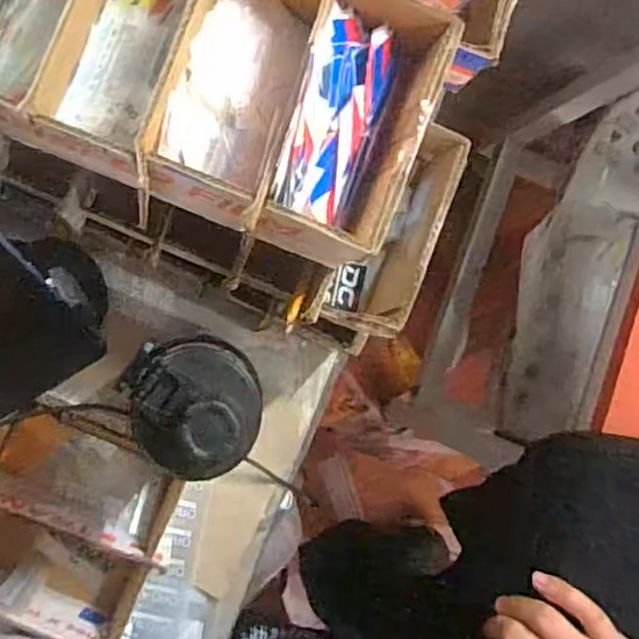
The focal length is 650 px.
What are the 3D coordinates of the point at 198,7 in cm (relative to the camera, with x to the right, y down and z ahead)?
(-6.9, -17.7, 34.5)

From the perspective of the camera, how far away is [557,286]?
1143 millimetres

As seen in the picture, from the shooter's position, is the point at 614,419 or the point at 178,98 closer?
the point at 178,98

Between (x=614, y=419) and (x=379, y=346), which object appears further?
(x=379, y=346)

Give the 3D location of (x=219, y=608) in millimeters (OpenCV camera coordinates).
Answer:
(-92, 249, 587)

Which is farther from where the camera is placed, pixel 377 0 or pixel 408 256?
pixel 408 256

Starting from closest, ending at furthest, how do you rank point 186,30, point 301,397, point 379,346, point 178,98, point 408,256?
point 186,30 → point 178,98 → point 408,256 → point 301,397 → point 379,346

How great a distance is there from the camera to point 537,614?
19.88 inches

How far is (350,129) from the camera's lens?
15.26 inches

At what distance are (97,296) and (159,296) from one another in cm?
5.6

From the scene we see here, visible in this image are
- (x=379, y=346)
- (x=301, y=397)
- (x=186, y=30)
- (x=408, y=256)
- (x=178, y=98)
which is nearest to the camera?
(x=186, y=30)

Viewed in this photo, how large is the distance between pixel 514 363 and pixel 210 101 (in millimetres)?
890

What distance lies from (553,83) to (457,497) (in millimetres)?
733

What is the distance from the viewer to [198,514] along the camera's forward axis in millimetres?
585

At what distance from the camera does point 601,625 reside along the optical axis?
0.490m

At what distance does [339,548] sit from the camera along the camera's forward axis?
1060mm

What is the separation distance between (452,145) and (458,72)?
83 mm

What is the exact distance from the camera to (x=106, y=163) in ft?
1.225

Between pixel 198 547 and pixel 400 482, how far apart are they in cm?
88.4

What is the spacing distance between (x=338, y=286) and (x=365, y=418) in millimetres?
928

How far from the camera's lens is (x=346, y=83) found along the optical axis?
380 millimetres

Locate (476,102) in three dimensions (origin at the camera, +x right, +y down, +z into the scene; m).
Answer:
(0.278, -0.396, 1.167)

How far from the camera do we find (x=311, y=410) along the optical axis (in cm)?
60.5
